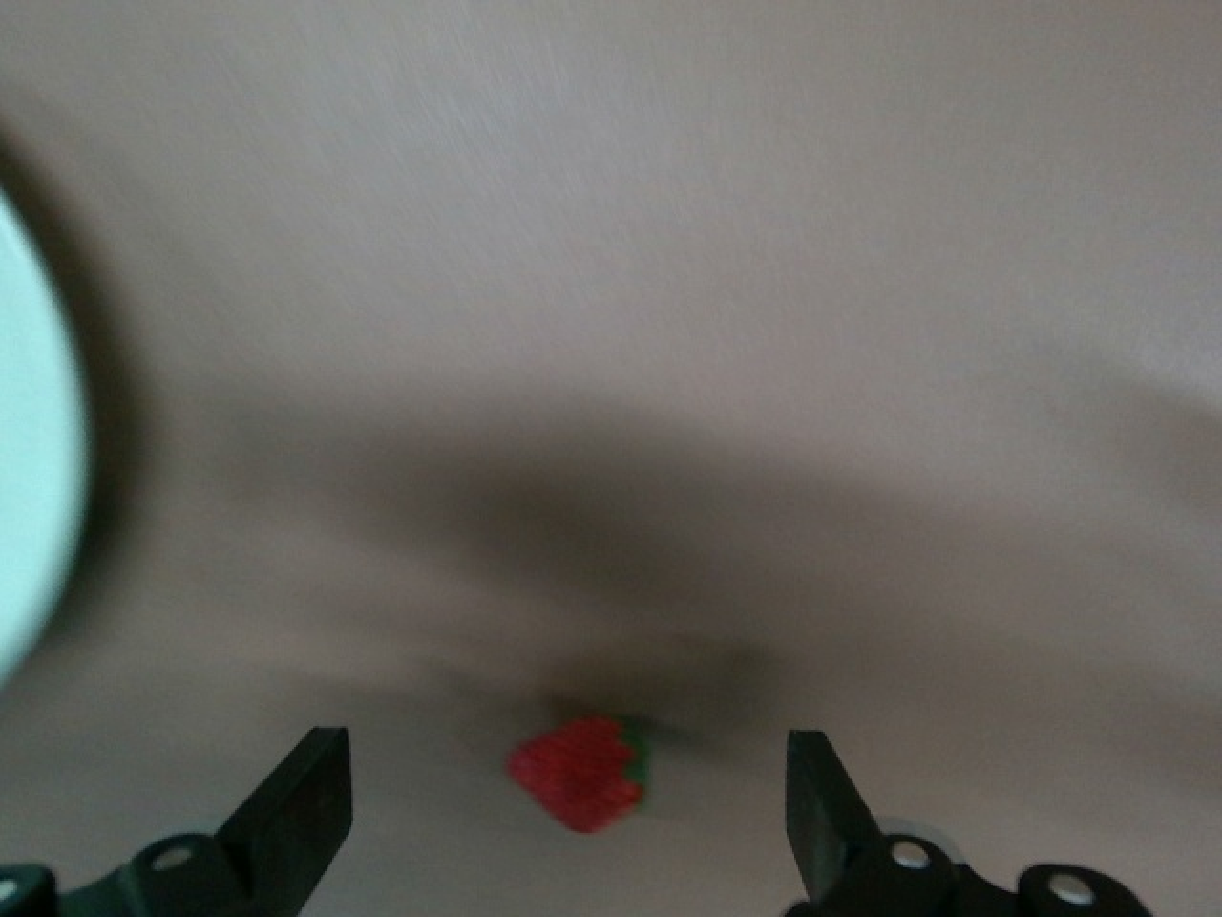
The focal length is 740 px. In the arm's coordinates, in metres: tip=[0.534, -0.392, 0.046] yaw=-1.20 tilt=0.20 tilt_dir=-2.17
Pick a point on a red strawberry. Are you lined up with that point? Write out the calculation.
Red strawberry: pixel (583, 768)
Where the gripper would land: (560, 634)
Offset right in the picture ≈ 0.004 m
Offset up in the picture ≈ -0.031 m
Picture right, in the arm's axes = (cos(yaw), sin(yaw)) = (cos(-1.20), sin(-1.20)) = (0.362, -0.932)
Picture up, in the arm's axes = (-sin(yaw), cos(yaw)) = (0.932, 0.362)
Move = offset right × picture right + offset up × picture up = 0.004 × (0.362, -0.932) + (-0.031) × (0.932, 0.362) = (-0.027, -0.015) m
Goal = tip + move = (0.534, -0.392) + (-0.027, -0.015) = (0.507, -0.407) m
Length of the move = √((-0.027)² + (-0.015)²) = 0.031 m
Lined up (within 0.02 m)? 0.031 ≥ 0.02, so no
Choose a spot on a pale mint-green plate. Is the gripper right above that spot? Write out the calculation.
Pale mint-green plate: pixel (44, 444)
Where the gripper would land: (560, 634)
Offset right in the picture ≈ -0.120 m
Offset up in the picture ≈ 0.066 m
Picture right, in the arm's axes = (cos(yaw), sin(yaw)) = (cos(-1.20), sin(-1.20)) = (0.362, -0.932)
Picture up, in the arm's axes = (-sin(yaw), cos(yaw)) = (0.932, 0.362)
Move = offset right × picture right + offset up × picture up = -0.120 × (0.362, -0.932) + 0.066 × (0.932, 0.362) = (0.018, 0.136) m
Goal = tip + move = (0.534, -0.392) + (0.018, 0.136) = (0.552, -0.256) m
Length of the move = √(0.018² + 0.136²) = 0.137 m
Lined up (within 0.02 m)? 0.137 ≥ 0.02, so no
